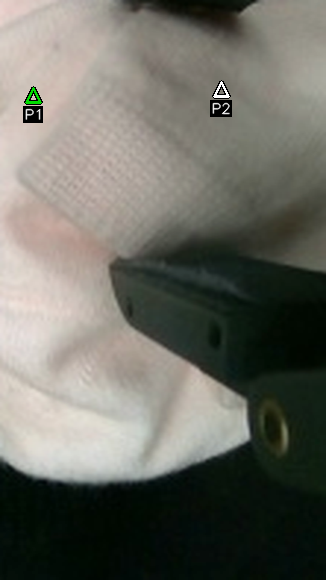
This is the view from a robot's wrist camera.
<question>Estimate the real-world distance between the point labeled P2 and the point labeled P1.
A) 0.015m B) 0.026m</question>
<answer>B</answer>
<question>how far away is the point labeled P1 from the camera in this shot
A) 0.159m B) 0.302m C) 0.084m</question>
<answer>C</answer>
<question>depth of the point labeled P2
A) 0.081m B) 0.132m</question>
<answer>A</answer>
